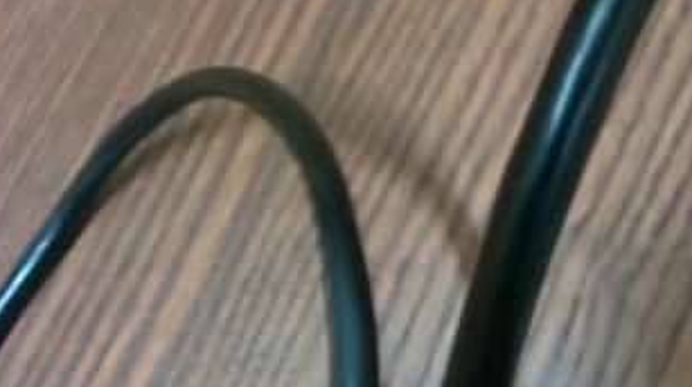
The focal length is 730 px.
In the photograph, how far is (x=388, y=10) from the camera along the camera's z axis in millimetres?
135

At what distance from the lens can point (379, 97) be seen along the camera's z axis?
13.0 centimetres

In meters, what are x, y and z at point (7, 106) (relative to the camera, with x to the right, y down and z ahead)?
(-0.069, -0.018, 0.167)

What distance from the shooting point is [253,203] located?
133 mm

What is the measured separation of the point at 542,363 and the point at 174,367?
6.3cm

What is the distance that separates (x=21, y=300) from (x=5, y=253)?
0.041 feet

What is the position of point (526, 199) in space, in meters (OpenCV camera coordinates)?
(0.017, 0.000, 0.066)

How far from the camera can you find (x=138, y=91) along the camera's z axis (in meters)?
0.153

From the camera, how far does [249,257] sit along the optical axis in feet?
0.426

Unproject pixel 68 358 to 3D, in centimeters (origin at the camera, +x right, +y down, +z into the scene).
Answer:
(-4.8, 3.0, 13.9)

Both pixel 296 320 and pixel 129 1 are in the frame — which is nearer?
pixel 296 320

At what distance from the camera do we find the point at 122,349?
0.441ft

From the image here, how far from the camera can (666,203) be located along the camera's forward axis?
0.103 m

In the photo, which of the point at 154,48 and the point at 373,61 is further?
the point at 154,48

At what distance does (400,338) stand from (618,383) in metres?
0.034

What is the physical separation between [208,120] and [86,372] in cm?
5.0

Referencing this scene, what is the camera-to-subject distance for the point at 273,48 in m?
0.143

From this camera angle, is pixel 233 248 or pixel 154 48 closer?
pixel 233 248

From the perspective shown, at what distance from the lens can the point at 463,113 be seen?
0.400ft

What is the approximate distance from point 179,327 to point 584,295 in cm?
6.9

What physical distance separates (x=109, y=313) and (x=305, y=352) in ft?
0.131

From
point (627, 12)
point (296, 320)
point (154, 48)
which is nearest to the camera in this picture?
point (627, 12)

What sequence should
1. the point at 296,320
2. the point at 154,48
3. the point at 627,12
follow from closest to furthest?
the point at 627,12 → the point at 296,320 → the point at 154,48
